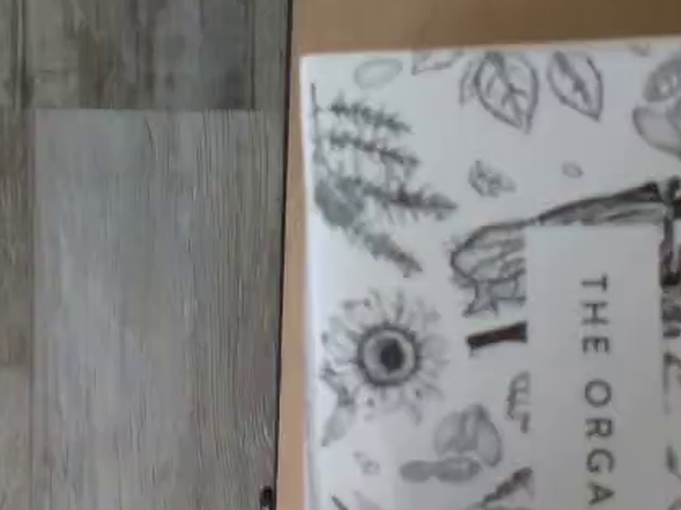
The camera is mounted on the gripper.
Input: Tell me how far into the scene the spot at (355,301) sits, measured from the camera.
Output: 112 mm
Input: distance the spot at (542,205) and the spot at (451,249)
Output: 11 mm
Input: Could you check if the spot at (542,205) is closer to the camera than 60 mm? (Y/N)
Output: N
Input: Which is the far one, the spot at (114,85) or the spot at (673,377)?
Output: The spot at (114,85)
